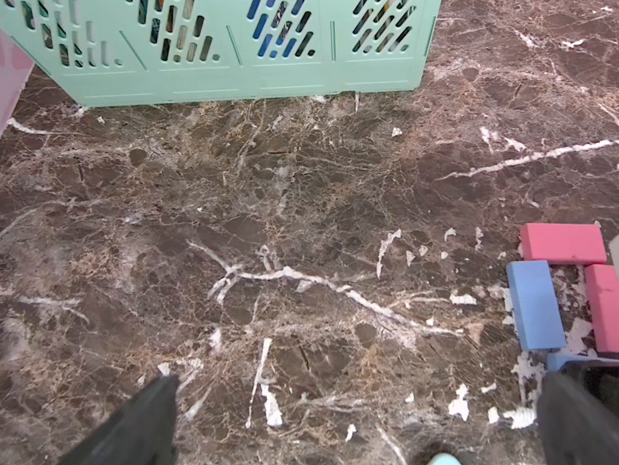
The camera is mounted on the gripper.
Operator: Is the blue block at (537,318) most distant from the left or right edge of the photo? Format: JSON
Robot: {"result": "left"}
Operator: On which side should I place a label so it stays clear of the pink block at (617,321), right or left? Format: JSON
Robot: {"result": "left"}
Operator: Measured horizontally, which side edge of the photo is a longer distance from the blue block at (537,318): right or left? Format: JSON
Robot: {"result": "left"}
